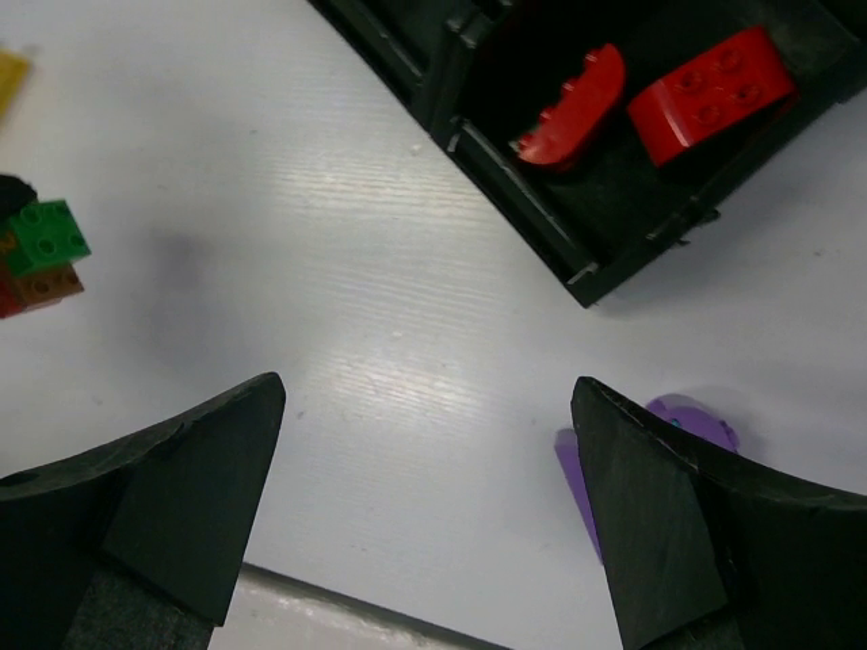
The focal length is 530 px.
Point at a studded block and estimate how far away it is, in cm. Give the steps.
Location: (711, 88)
Endpoints: (690, 61), (726, 128)
Span in pixels = √((726 - 690)² + (128 - 61)²) = 76 px
Physical span ≈ 3.3 cm
Distance from the camera = focal length × physical span / span in pixels = 530 × 3.3 / 76 = 23.0 cm
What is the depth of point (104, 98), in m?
0.359
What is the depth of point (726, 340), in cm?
26.7
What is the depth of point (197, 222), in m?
0.346
